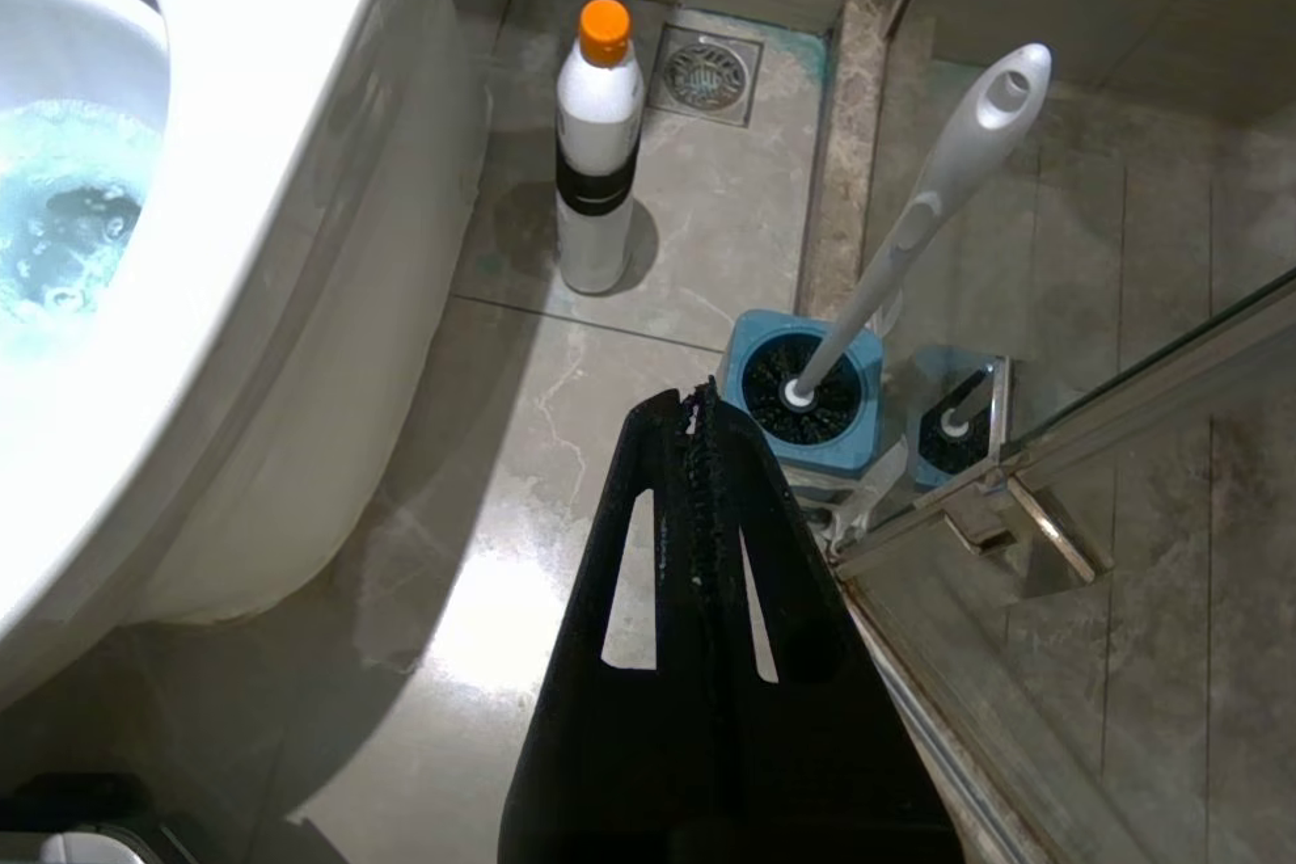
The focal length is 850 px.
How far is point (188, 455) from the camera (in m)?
0.312
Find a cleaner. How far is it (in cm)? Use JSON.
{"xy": [598, 144], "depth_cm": 55.6}
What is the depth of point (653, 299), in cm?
74.8
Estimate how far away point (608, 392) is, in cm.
72.4
